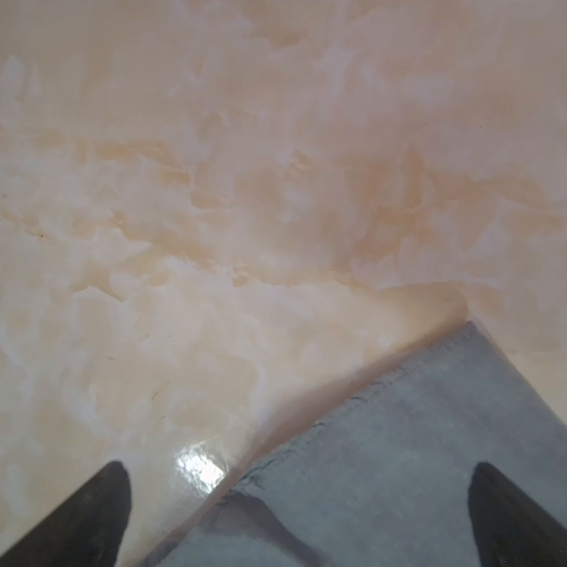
Euclidean distance, fingertips → the grey cloth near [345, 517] in m? Just the number. Answer: 0.070
